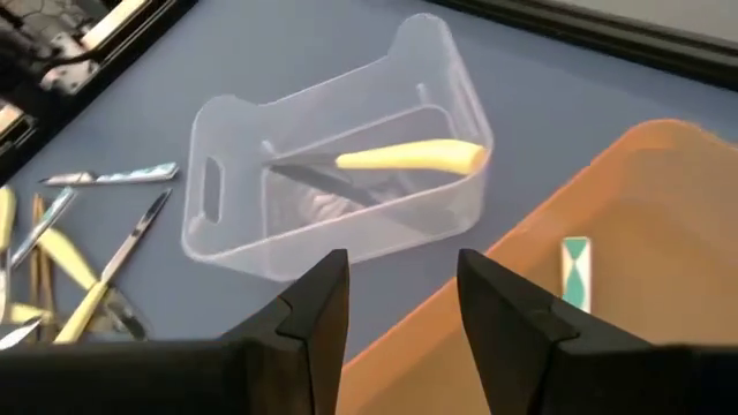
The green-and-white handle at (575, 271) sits 215 mm from the camera.
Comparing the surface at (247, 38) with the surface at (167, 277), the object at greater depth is the surface at (247, 38).
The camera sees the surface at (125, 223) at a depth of 379 mm.
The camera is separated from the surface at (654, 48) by 261 mm.
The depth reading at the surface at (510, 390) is 74 mm.
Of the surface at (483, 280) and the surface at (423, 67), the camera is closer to the surface at (483, 280).
